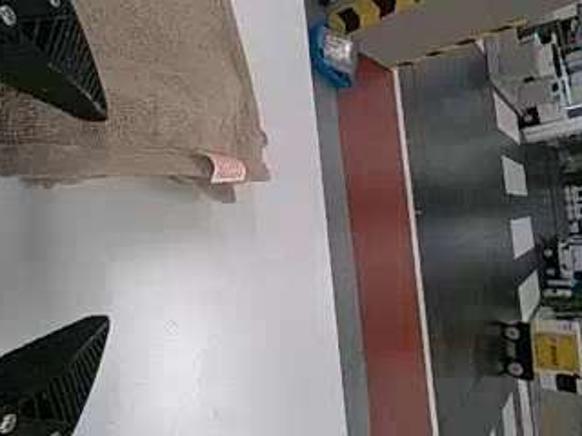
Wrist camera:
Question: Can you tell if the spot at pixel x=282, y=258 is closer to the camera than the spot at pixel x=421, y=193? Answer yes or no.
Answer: yes

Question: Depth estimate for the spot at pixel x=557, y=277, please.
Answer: roughly 7.78 m

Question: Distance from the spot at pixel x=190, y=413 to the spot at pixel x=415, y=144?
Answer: roughly 3.08 m

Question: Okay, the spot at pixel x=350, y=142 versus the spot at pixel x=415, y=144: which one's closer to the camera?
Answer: the spot at pixel x=350, y=142

